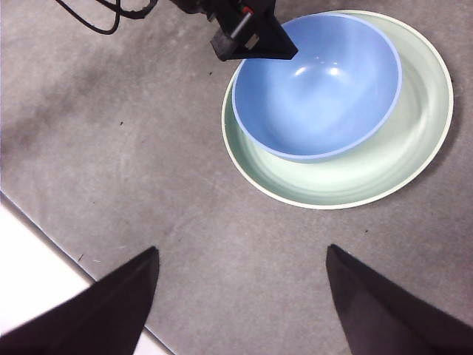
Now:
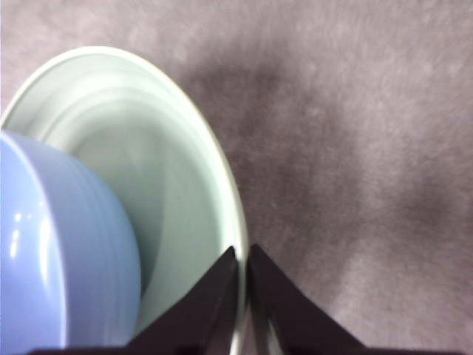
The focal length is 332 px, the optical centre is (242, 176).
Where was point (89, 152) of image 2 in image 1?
out of view
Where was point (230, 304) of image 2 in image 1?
on the gripper
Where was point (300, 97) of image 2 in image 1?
out of view
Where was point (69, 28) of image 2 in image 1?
out of view
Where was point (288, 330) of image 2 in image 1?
on the gripper
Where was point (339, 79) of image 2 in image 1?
out of view
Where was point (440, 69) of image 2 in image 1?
out of view
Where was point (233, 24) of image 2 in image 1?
out of view
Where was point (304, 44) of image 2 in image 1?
out of view
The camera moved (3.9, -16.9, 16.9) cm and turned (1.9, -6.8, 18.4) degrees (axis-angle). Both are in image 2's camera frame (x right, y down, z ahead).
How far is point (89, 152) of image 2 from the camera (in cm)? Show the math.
Same point in image 1: out of view, so can't triangulate
Depth by eye ≈ 18.4 cm
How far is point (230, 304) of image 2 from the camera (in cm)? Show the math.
Same point in image 1: it moves with the camera, so can't triangulate
Depth by eye ≈ 9.6 cm
